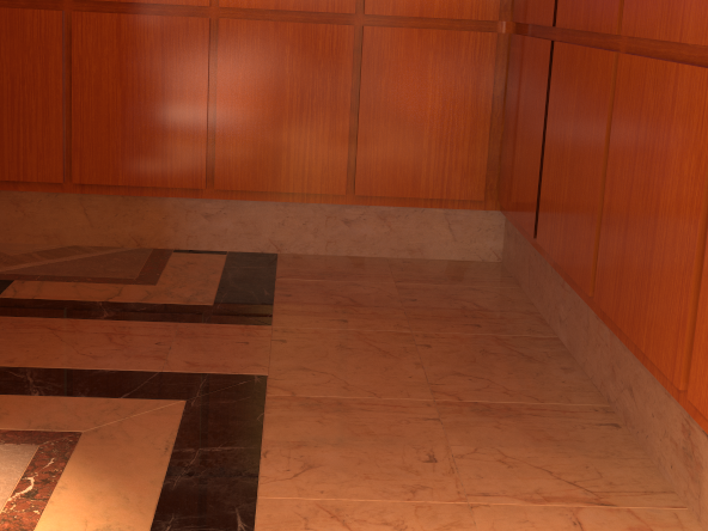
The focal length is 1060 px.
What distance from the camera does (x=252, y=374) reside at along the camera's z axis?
331 centimetres

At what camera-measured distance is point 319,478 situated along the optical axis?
2.63 m

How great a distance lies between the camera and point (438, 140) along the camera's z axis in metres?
4.72

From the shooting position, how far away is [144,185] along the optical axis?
4704 mm

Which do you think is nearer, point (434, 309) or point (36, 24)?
point (434, 309)

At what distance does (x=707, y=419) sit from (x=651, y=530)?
1.01 feet

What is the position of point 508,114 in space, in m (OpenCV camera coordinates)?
(0.68, -0.66, 4.61)

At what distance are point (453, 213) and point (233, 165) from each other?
103 centimetres

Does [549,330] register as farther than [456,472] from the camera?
Yes

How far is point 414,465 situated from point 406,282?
5.88 ft

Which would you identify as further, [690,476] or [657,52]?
[657,52]

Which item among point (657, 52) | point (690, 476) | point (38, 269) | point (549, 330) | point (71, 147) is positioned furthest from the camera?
point (71, 147)

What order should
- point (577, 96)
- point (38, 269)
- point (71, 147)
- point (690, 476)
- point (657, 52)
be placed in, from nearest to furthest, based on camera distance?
point (690, 476) < point (657, 52) < point (577, 96) < point (38, 269) < point (71, 147)

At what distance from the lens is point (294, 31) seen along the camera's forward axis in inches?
180

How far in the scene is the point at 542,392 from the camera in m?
3.29

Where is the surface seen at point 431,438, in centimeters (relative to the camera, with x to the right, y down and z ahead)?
(21, 47, 291)

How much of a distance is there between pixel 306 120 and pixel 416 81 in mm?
514

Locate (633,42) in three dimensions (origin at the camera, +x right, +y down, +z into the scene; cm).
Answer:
(79, -64, 300)

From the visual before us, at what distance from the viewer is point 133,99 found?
4.61m

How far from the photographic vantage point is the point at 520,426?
3.02 meters

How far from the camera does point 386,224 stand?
191 inches

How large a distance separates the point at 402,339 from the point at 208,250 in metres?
1.43

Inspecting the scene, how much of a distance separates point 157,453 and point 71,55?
7.97 ft
